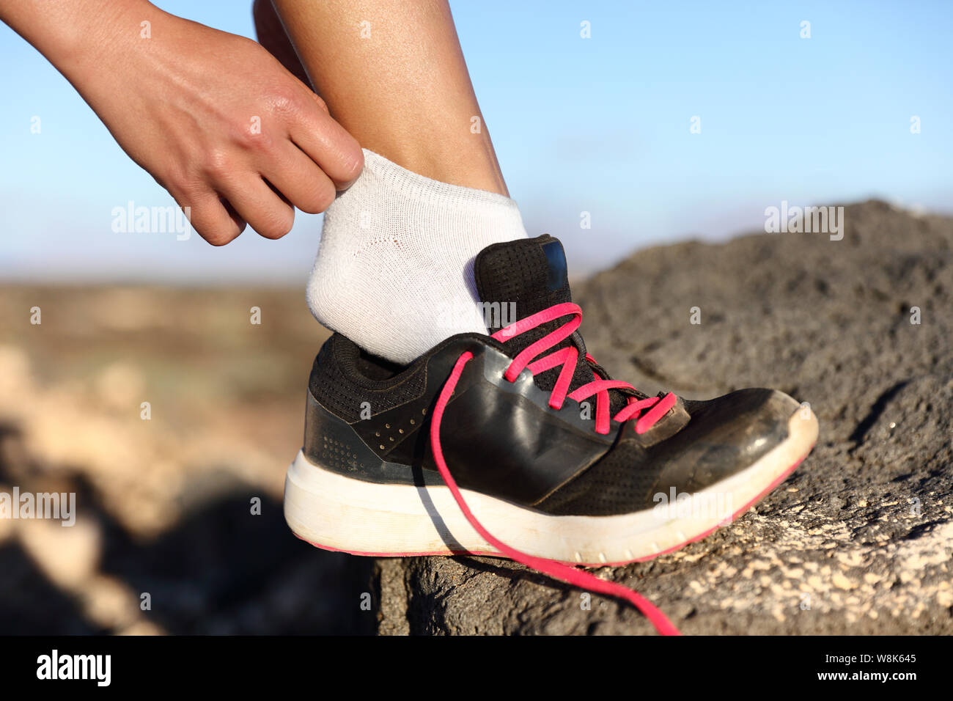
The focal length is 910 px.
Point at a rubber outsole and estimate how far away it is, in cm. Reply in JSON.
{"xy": [514, 523], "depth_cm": 45.3}
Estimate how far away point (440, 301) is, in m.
0.469
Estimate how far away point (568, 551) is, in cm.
44.2
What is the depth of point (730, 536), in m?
0.449
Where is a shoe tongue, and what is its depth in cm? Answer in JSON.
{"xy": [529, 295], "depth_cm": 45.5}
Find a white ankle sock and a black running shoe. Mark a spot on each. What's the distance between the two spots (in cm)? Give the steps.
White ankle sock: pixel (405, 259), depth ≈ 47.8 cm
Black running shoe: pixel (525, 441), depth ≈ 44.1 cm
Difference across the image ≈ 11.0 cm
Depth difference = 47.8 − 44.1 = 3.7 cm
Distance = √(difference across the image² + depth difference²) = √(11.0² + 3.7²) = 11.6 cm
